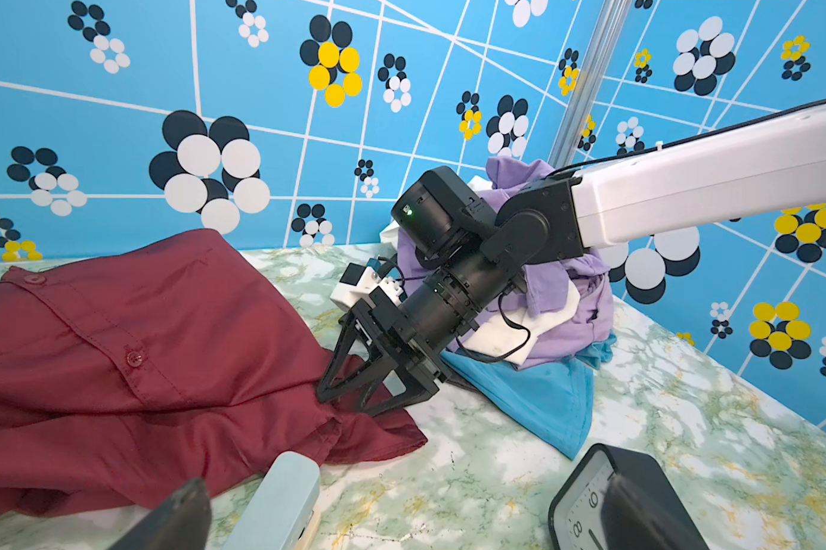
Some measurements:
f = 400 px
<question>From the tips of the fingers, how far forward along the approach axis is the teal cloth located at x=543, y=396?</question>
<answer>29.8 cm</answer>
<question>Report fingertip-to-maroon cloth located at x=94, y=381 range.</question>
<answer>30.7 cm</answer>
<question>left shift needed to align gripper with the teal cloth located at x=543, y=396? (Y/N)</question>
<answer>N</answer>
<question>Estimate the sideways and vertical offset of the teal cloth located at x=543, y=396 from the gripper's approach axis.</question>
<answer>17.3 cm to the right, 25.0 cm down</answer>
